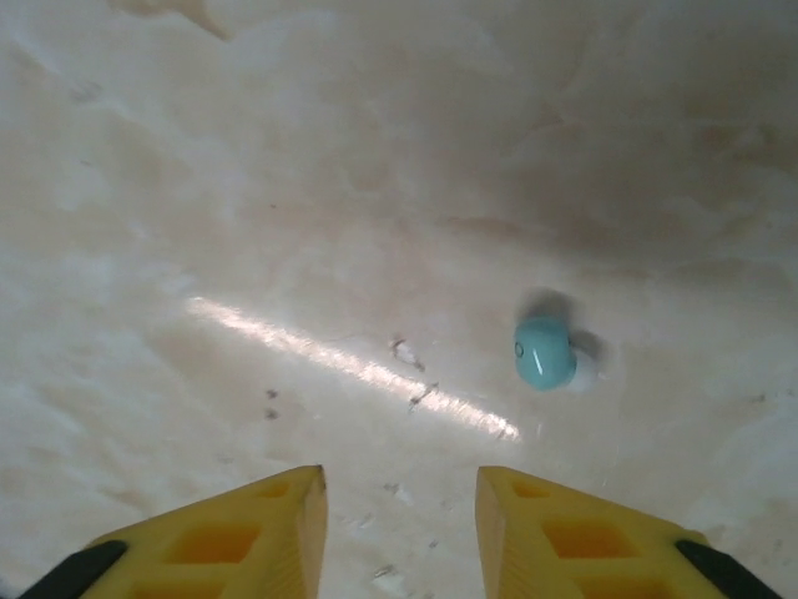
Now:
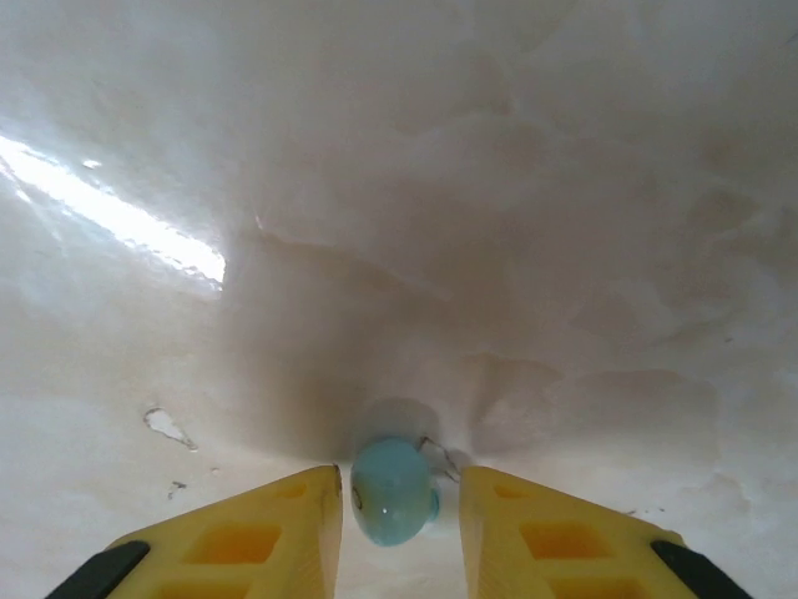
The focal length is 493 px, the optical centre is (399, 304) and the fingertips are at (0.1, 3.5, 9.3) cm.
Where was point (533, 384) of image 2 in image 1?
[632, 285]
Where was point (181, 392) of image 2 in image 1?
[413, 327]
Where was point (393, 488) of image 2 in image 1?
[543, 351]
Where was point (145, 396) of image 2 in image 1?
[393, 334]
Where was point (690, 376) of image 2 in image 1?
[752, 259]
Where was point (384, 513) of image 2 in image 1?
[538, 366]
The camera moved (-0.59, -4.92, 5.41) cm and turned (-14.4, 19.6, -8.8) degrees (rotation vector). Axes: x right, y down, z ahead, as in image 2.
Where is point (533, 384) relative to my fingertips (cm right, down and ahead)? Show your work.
Same point in image 1: (632, 285)
Lens distortion: small
Without the rotation = (632, 285) rotated by (14.4, -19.6, 8.8) degrees = (462, 186)
Disparity in y = 186 - 384 = -198 px
Pixels from centre = 186 - 304 = -118 px
Depth = (focal length × move down - pixels from centre × move ahead) / disparity = (493 × (-4.92) - (-118) × 5.41) / (-198) = (-2425.56 - (-638.38)) / (-198) = -1787.18 / (-198) = 9.0 cm
Right of the camera = (x - centre x) × depth / focal length = (533 - 399) × 9.0 / 493 = 2.4 cm
Down from the camera = (y - centre y) × depth / focal length = (384 - 304) × 9.0 / 493 = 1.5 cm
Offset = (right, down, depth) - fingertips = (2.4, 1.5, 9.0) - (0.1, 3.5, 9.3) = (2.3, -2.0, -0.3) cm
Would closing now pinch that exact spot? no
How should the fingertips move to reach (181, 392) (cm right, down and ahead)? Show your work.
Same point in image 1: (413, 327)
Lens distortion: small
Without the rotation = (413, 327) rotated by (14.4, -19.6, 8.8) degrees = (243, 187)
Disparity in y = 187 - 392 = -205 px
Pixels from centre = 187 - 304 = -117 px
Depth = (focal length × move down - pixels from centre × move ahead) / disparity = (493 × (-4.92) - (-117) × 5.41) / (-205) = (-2425.56 - (-632.97)) / (-205) = -1792.59 / (-205) = 8.7 cm
Right of the camera = (x - centre x) × depth / focal length = (181 - 399) × 8.7 / 493 = -3.8 cm
Down from the camera = (y - centre y) × depth / focal length = (392 - 304) × 8.7 / 493 = 1.6 cm
Offset = (right, down, depth) - fingertips = (-3.8, 1.6, 8.7) - (0.1, 3.5, 9.3) = (-3.9, -1.9, -0.6) cm
Would closing now pinch that exact spot? no
